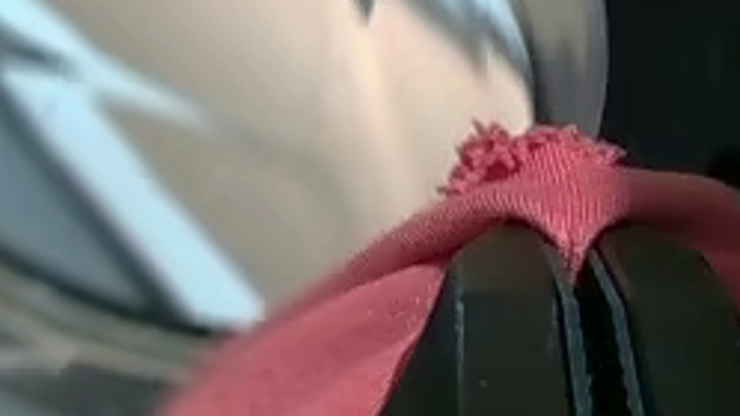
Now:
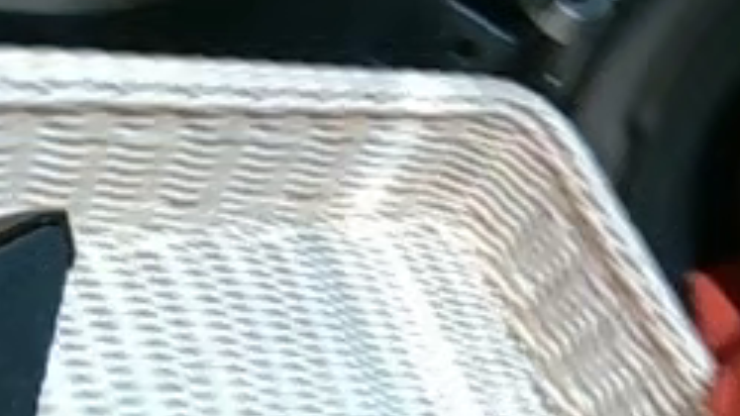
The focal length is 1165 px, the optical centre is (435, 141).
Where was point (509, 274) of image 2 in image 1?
out of view
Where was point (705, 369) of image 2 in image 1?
out of view
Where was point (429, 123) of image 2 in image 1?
out of view
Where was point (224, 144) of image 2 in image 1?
out of view
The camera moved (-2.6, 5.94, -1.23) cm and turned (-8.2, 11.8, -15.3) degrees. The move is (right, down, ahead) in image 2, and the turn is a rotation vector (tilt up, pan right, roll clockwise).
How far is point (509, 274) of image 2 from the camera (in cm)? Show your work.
Same point in image 1: out of view, so can't triangulate
Estimated depth ≈ 47.2 cm
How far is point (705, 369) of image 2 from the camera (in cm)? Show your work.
Same point in image 1: out of view, so can't triangulate
Estimated depth ≈ 43.5 cm
